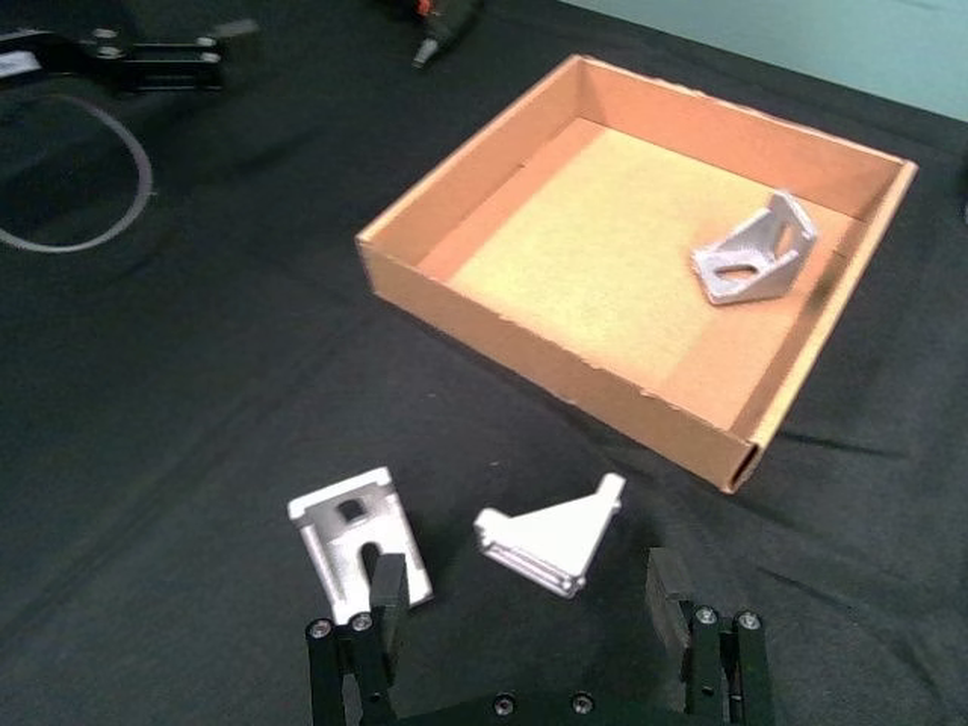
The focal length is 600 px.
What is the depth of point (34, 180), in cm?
38.0
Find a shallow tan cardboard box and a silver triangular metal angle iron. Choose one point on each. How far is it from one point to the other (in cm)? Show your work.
Shallow tan cardboard box: at (530, 353), depth ≈ 25.9 cm
Silver triangular metal angle iron: at (552, 536), depth ≈ 20.2 cm
Offset in the image plane ≈ 6.3 cm
Depth offset = 25.9 − 20.2 = 5.7 cm
Total distance = √(offset in the image plane² + depth offset²) = √(6.3² + 5.7²) = 8.5 cm
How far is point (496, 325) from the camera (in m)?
0.260
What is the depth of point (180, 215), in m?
0.357
